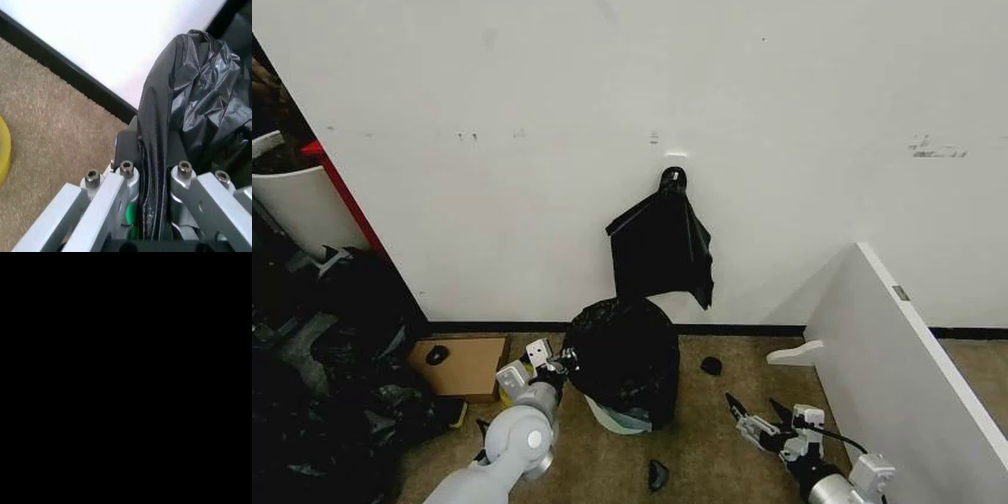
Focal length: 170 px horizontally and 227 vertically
Query: Quick one: the spot at pixel (63, 157) or the spot at pixel (26, 224), which is farther out from the camera?
Result: the spot at pixel (63, 157)
Query: Can you tell if the spot at pixel (106, 156) is closer to the camera than the spot at pixel (167, 169)? (yes/no)
Result: no
Query: Say the depth of the spot at pixel (96, 45).
Result: about 357 mm
